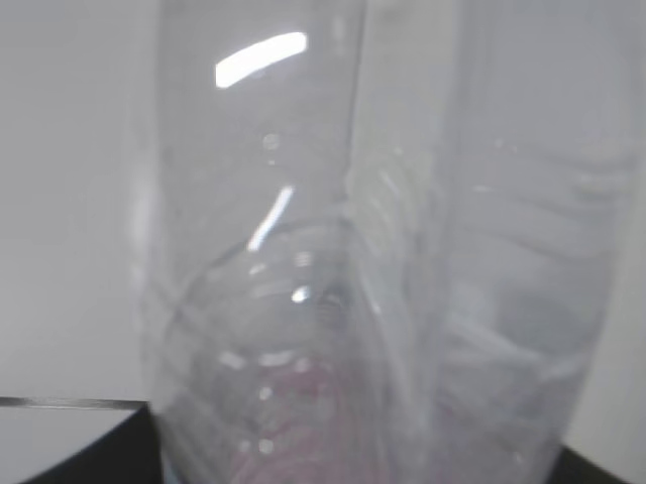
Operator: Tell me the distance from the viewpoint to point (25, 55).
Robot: 36.2 cm
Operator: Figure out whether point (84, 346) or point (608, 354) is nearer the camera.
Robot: point (608, 354)
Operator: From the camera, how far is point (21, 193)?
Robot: 35.8 cm
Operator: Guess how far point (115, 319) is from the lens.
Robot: 34.9 cm
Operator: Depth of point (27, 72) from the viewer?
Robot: 36.2 cm
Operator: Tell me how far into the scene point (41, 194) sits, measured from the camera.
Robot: 35.7 cm
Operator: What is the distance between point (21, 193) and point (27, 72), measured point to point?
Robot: 8.8 cm
